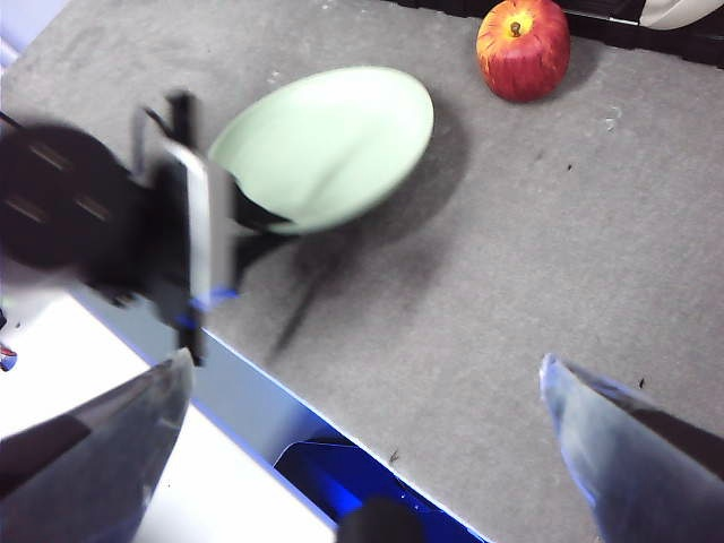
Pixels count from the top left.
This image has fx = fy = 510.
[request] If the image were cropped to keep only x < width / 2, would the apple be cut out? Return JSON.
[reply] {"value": "yes"}
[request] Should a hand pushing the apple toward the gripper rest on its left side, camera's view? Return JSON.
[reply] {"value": "no"}
